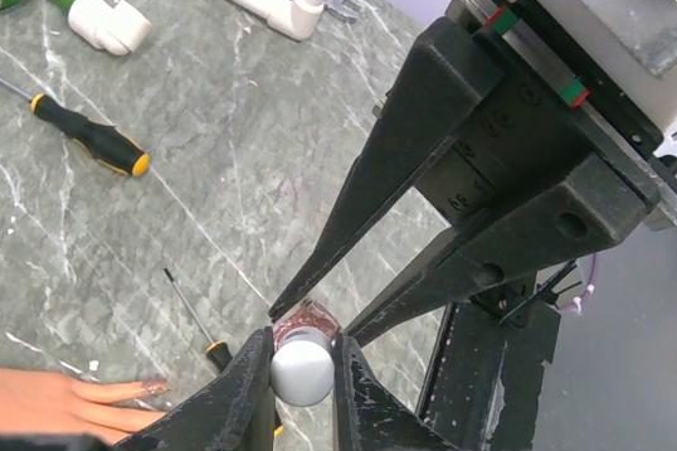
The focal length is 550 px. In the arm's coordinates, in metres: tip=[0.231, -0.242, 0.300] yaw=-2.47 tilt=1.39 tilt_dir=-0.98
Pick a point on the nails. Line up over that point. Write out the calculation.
Nails: at (147, 387)
Spot straight below the gripper: (309, 345)
Gap right in the image ≈ -0.027 m
Gap up in the image ≈ 0.061 m (as if seen from straight overhead; perspective puts the point's pixel below the landing spot)
Image right, in the arm's axes = (cos(yaw), sin(yaw)) = (cos(-2.47), sin(-2.47)) = (-0.783, -0.622)
Image up, in the arm's axes = (-sin(yaw), cos(yaw)) = (0.622, -0.783)
Move = gap right * image right + gap up * image up = -0.027 * (-0.783, -0.622) + 0.061 * (0.622, -0.783) = (0.059, -0.031) m
Target = tip + move = (0.231, -0.242) + (0.059, -0.031) = (0.290, -0.273) m
Length of the move = sqrt(0.059^2 + (-0.031)^2) = 0.067 m
Already lined up (within 0.02 m)? 0.067 >= 0.02, so no
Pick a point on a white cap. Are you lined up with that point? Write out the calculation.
White cap: at (303, 369)
Spot straight below the gripper: (309, 345)
Gap right in the image ≈ -0.008 m
Gap up in the image ≈ -0.014 m
Image right, in the arm's axes = (cos(yaw), sin(yaw)) = (cos(-2.47), sin(-2.47)) = (-0.783, -0.622)
Image up, in the arm's axes = (-sin(yaw), cos(yaw)) = (0.622, -0.783)
Move = gap right * image right + gap up * image up = -0.008 * (-0.783, -0.622) + (-0.014) * (0.622, -0.783) = (-0.002, 0.016) m
Target = tip + move = (0.231, -0.242) + (-0.002, 0.016) = (0.229, -0.226) m
Length of the move = sqrt((-0.002)^2 + 0.016^2) = 0.016 m
Lined up (within 0.02 m)? 0.016 < 0.02, so yes
